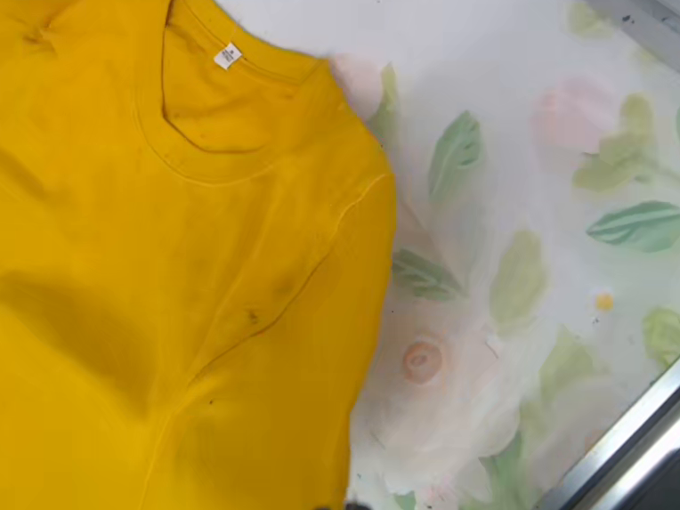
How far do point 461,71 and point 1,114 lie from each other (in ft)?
1.163

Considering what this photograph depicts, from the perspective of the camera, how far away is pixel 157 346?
1.268ft

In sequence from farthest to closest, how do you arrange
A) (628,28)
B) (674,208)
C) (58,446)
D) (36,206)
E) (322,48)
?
(36,206)
(58,446)
(322,48)
(628,28)
(674,208)

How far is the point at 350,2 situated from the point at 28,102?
259 millimetres

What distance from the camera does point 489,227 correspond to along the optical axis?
1.082 feet

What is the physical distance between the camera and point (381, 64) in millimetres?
363

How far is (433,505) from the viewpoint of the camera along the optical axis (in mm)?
324

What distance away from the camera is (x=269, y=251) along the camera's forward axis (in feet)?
1.173

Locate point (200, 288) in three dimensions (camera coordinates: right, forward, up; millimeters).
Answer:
(-87, 377, -19)

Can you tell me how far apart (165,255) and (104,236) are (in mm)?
55

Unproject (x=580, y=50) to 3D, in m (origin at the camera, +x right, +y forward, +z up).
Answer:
(0.133, 0.323, 0.106)

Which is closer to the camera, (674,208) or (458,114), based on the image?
(674,208)

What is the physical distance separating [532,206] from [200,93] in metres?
0.228

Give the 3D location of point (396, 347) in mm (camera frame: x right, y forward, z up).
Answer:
(31, 340, -47)

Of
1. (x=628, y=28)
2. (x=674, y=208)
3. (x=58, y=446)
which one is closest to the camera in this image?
(x=674, y=208)

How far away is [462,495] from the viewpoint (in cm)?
32.0

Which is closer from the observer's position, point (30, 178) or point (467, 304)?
point (467, 304)

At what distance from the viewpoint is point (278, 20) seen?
1.290 feet

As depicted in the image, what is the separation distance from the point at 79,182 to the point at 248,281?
0.539 ft

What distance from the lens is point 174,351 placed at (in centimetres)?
37.8

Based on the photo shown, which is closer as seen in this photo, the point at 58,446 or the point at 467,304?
the point at 467,304

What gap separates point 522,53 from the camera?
33.4cm

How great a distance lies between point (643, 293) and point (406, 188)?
0.134 meters
